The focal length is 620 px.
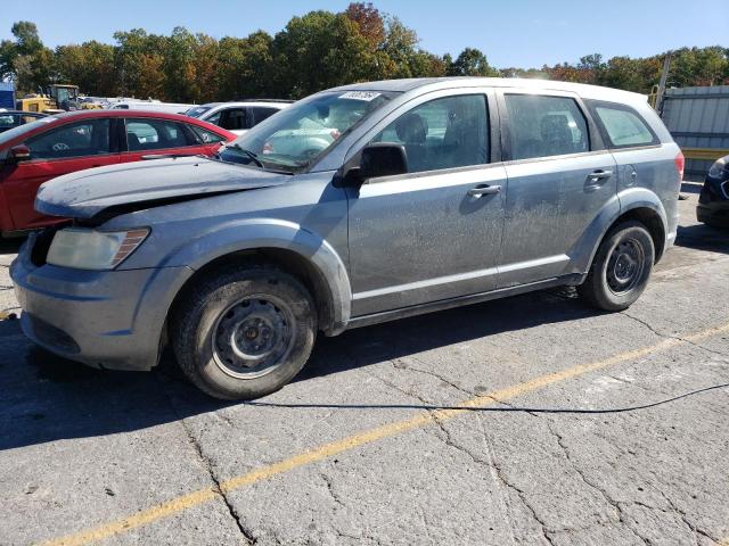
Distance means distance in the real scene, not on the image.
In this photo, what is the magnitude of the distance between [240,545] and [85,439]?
1190 millimetres

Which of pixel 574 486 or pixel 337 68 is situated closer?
pixel 574 486

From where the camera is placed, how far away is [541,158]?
4402 millimetres

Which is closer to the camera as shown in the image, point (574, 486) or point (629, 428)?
point (574, 486)

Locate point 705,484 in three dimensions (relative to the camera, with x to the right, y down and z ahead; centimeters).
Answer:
(158, 98, 286)

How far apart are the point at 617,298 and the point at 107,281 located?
394cm

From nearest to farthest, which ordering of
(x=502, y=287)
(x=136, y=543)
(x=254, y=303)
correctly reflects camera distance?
(x=136, y=543) < (x=254, y=303) < (x=502, y=287)

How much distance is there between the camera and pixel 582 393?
3732 millimetres

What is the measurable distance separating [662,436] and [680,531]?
0.80 metres

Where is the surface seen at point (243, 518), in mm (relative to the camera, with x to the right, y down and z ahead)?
(-502, 1016, 2561)

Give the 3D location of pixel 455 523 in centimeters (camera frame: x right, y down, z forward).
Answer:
(37, 104, 255)

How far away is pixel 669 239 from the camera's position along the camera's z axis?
527 centimetres

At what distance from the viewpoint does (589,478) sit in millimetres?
2889

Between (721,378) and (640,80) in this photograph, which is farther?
(640,80)

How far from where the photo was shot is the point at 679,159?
5.19m

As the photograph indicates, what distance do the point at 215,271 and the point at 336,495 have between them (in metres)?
1.37

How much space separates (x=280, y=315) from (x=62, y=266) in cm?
119

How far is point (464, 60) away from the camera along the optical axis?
250 feet

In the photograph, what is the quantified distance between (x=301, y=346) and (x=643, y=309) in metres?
3.21

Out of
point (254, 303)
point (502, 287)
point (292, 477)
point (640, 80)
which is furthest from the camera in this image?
point (640, 80)

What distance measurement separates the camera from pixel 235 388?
347 cm

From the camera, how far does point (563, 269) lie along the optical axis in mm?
4656

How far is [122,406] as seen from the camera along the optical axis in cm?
346
